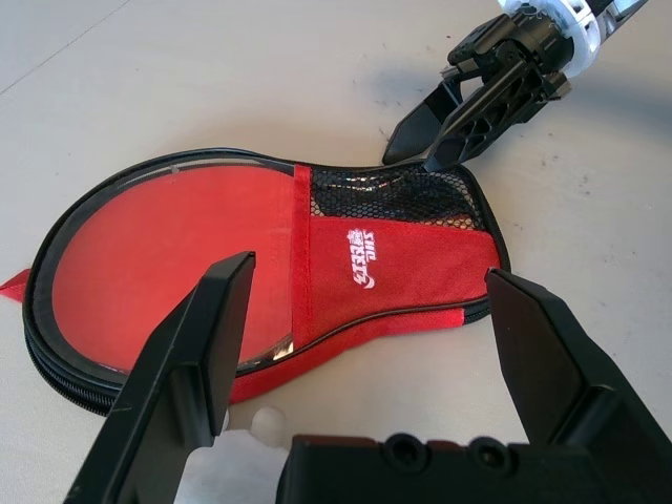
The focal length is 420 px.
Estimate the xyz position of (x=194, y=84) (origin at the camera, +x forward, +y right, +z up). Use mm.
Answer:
(368, -125, 151)

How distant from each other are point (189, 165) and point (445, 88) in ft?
0.616

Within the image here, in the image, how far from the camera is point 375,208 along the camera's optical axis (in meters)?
0.261

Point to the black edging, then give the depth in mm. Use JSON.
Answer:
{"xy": [63, 379], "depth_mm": 210}

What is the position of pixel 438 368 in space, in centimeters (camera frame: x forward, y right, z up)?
(21.6, 5.4, -5.9)

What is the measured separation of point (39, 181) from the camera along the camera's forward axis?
304mm

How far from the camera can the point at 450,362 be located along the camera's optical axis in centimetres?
21.7

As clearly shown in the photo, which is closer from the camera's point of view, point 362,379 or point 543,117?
point 362,379

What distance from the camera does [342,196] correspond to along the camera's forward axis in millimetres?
270

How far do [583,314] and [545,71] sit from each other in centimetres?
14.7

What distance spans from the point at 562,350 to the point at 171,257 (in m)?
0.223

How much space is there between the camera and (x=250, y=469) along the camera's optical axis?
7.56 inches

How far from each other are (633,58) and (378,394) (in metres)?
0.428

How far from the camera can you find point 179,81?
0.370 metres

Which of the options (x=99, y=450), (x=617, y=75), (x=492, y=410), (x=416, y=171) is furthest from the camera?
(x=617, y=75)

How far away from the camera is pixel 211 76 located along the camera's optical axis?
1.232ft

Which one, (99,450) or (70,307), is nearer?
(99,450)

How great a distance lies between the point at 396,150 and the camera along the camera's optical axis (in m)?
0.303
